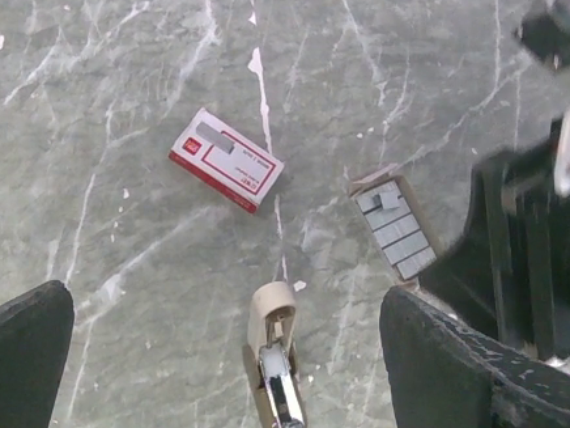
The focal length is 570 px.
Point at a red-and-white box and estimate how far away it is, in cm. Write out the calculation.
Position in the image: (215, 153)
Endpoints: (183, 131), (269, 189)
Size in pixels = √((269 − 183)² + (189 − 131)²) = 104 px
Real size ≈ 6.8 cm
Distance = focal length × real size ÷ size in pixels = 570 × 6.8 ÷ 104 = 37.3 cm
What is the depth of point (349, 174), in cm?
40.6
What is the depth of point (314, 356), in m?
0.368
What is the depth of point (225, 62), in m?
0.407
